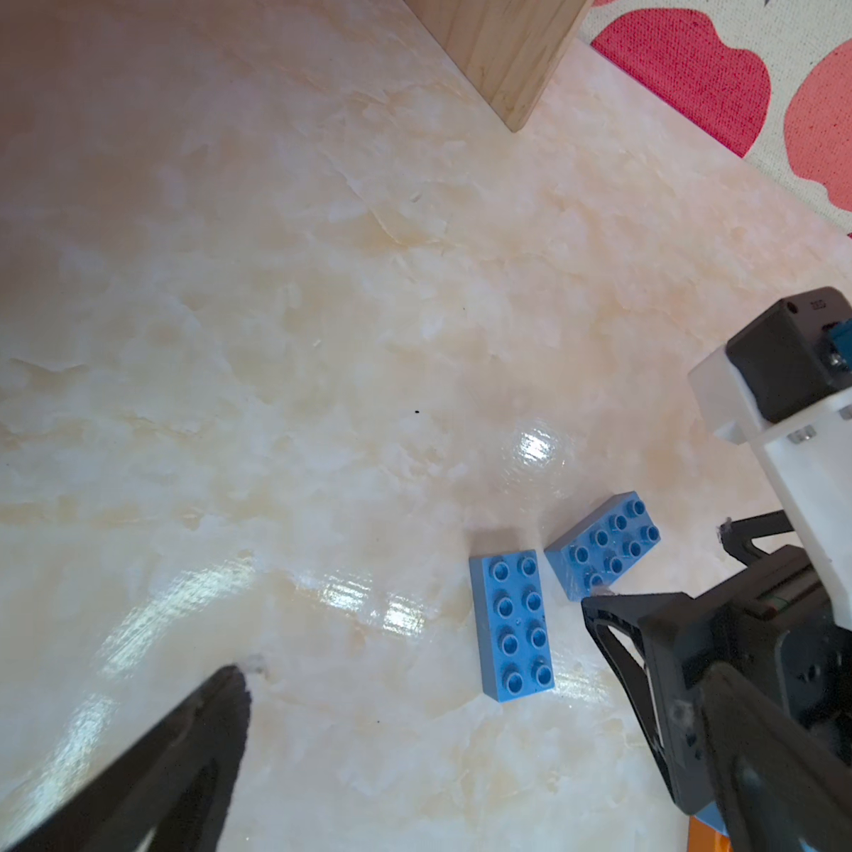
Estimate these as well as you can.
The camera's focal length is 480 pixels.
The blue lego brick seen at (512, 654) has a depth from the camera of 23 centimeters.
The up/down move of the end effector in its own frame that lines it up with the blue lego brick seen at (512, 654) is 11 centimeters down.
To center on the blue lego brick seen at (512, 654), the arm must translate right.
